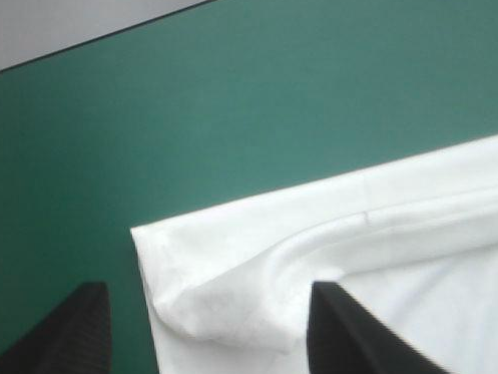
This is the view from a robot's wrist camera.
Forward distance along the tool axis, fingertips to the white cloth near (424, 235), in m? 0.144 m.
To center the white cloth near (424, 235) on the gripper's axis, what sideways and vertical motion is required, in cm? Right by 11.9 cm, down by 5.0 cm.
